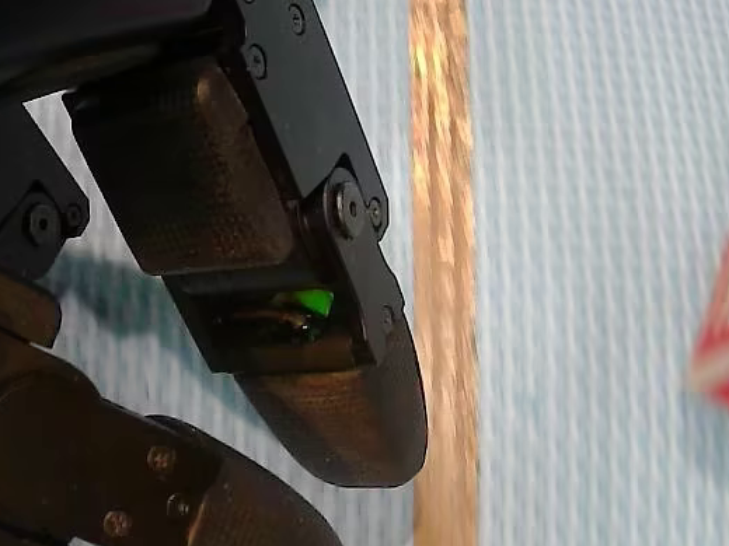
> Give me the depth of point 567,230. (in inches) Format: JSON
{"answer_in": 8.4}
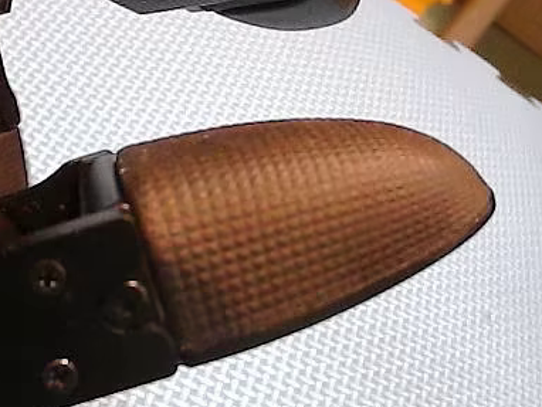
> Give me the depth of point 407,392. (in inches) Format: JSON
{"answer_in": 13.0}
